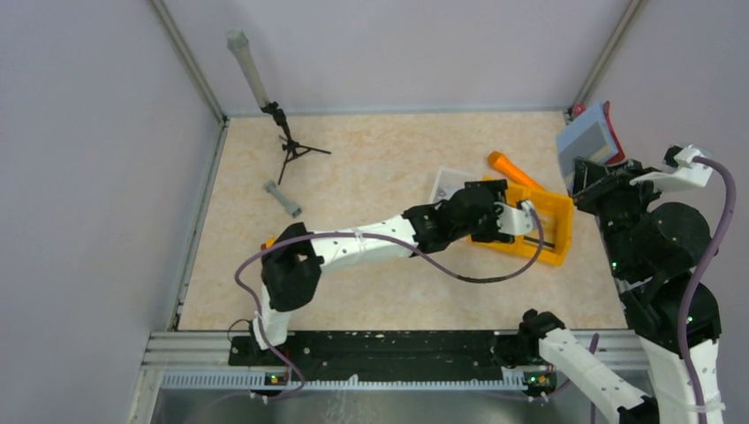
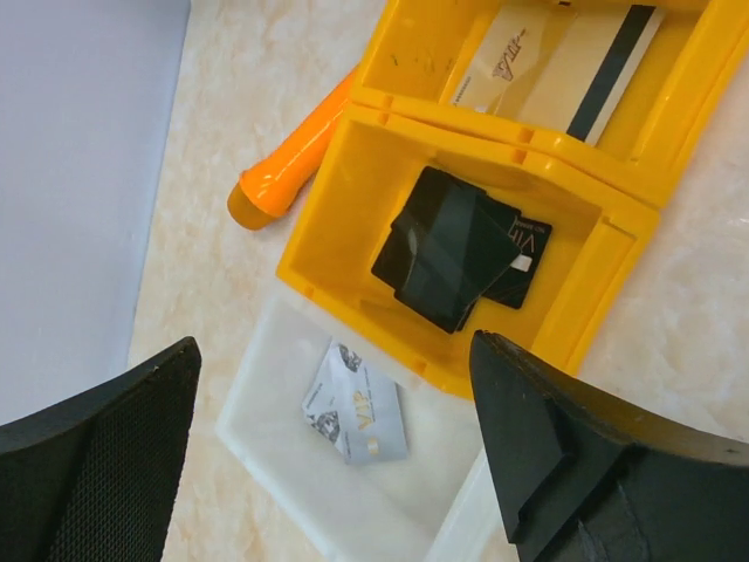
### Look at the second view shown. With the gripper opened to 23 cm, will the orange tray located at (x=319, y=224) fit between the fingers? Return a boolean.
True

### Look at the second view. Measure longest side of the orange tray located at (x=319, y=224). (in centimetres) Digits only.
18.0

